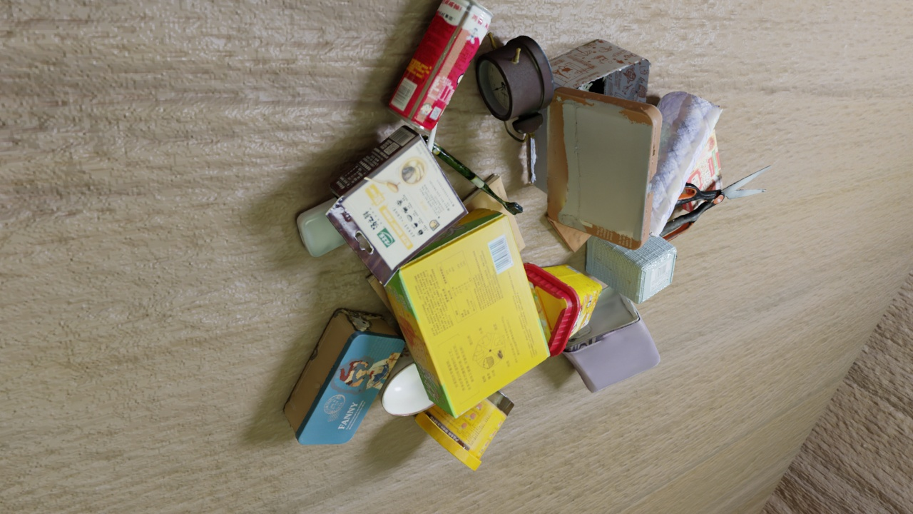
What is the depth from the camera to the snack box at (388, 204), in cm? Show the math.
Opposite edges: (345, 241), (439, 164)
Physical size across the view ≈ 12.8 cm
Apparent size = sqrt((439 - 345)^2 + (241 - 164)^2) = 122 px
Focal length ≈ 650 px
Distance = focal length * physical size / apparent size = 650 * 12.8 / 122 = 68.2 cm
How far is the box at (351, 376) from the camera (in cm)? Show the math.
Opposite edges: (377, 314), (302, 444)
Physical size across the view ≈ 18.8 cm
Apparent size = sqrt((377 - 302)^2 + (444 - 314)^2) = 150 px
Distance = focal length * physical size / apparent size = 650 * 18.8 / 150 = 81.5 cm
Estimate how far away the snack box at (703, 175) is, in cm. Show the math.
Opposite edges: (715, 130), (686, 211)
Physical size across the view ≈ 14.3 cm
Apparent size = sqrt((715 - 686)^2 + (211 - 130)^2) = 86 px
Distance = focal length * physical size / apparent size = 650 * 14.3 / 86 = 108.1 cm
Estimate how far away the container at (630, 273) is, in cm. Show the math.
Opposite edges: (584, 268), (674, 268)
Physical size across the view ≈ 14.1 cm
Apparent size = 674 - 584 = 90 px
Distance = focal length * physical size / apparent size = 650 * 14.1 / 90 = 101.8 cm
